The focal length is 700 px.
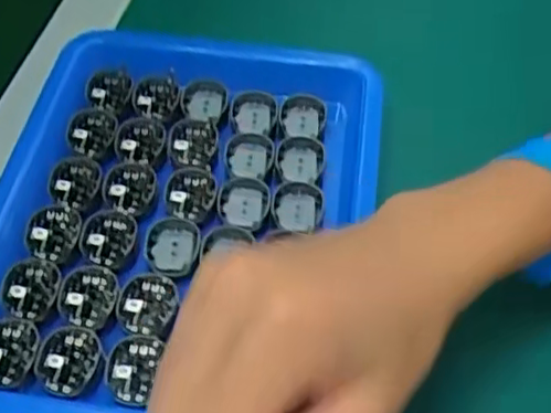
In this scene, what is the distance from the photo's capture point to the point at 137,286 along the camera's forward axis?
12.21 inches

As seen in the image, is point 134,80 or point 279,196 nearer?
point 279,196

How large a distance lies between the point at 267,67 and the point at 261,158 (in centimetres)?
5.5

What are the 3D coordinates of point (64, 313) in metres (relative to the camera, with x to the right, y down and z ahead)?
(-0.091, 0.046, 0.303)

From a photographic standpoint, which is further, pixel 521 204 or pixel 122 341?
pixel 122 341

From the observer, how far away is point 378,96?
0.37 meters

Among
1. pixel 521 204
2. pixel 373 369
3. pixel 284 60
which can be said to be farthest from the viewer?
pixel 284 60

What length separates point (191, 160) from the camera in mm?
350

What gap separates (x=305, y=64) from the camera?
0.37 m

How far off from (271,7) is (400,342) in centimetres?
22.4

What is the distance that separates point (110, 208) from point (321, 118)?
12.0 cm

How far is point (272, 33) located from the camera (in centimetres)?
40.4

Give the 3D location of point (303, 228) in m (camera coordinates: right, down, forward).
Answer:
(0.013, 0.010, 0.330)

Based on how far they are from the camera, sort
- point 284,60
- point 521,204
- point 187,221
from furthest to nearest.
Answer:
point 284,60
point 187,221
point 521,204

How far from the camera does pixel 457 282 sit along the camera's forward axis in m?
0.23

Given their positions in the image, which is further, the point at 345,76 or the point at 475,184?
the point at 345,76

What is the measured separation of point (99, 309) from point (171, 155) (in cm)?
8.9

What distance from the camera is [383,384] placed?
0.667 ft

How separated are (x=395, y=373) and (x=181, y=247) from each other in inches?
5.71

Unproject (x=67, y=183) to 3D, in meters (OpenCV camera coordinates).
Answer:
(-0.101, -0.011, 0.343)

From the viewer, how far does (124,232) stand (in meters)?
0.33

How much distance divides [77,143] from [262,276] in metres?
0.19

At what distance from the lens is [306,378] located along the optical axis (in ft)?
0.62
